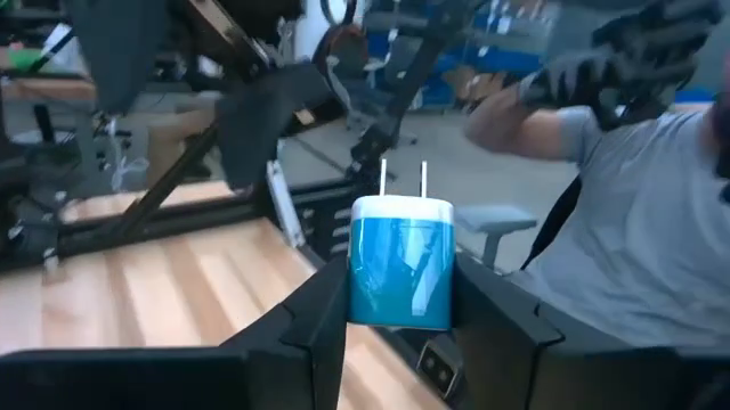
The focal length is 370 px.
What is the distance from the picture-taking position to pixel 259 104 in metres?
0.18

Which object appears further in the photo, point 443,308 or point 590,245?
point 590,245

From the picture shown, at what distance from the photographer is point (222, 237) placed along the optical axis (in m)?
0.60

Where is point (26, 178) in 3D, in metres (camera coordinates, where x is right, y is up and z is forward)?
(-0.441, 0.040, 0.473)

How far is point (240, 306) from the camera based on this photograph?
46.7cm

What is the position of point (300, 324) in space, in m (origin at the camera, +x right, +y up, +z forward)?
(-0.012, -0.020, 0.065)

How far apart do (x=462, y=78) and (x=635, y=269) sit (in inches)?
166.99

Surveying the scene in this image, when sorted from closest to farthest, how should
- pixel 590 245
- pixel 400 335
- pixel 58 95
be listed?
1. pixel 400 335
2. pixel 590 245
3. pixel 58 95

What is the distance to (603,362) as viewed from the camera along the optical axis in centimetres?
4.5

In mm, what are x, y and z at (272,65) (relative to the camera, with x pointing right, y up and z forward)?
(-50, 75, 192)

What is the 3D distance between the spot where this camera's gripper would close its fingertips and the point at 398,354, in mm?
353

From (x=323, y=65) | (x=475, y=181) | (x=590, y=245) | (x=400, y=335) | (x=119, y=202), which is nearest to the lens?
(x=323, y=65)

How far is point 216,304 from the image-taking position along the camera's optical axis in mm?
466

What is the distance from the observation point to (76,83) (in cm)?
142.2

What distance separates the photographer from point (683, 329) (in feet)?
1.62

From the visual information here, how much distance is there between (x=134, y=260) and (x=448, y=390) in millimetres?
456

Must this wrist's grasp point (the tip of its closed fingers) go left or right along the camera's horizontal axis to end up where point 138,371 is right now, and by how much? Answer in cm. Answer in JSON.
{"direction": "left", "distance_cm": 3.2}

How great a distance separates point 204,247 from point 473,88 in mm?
4405

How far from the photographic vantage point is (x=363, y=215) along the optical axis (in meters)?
0.10

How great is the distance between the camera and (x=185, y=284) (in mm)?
492

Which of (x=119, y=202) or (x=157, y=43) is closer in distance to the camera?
(x=157, y=43)

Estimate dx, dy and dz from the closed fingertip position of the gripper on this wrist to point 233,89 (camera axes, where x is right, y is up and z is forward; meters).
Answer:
(-0.081, 0.082, 0.085)

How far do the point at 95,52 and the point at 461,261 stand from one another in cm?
12.9

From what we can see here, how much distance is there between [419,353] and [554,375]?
0.40 meters

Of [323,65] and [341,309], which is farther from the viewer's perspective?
[323,65]

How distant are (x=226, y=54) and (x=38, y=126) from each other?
300.8 centimetres

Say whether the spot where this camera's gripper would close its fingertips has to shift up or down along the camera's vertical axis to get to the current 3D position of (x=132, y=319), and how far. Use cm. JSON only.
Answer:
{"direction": "down", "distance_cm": 11.0}
